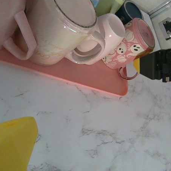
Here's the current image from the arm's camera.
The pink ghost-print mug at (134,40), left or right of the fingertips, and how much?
57 millimetres right

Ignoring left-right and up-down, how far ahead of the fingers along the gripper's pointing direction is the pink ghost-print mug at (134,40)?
249 millimetres

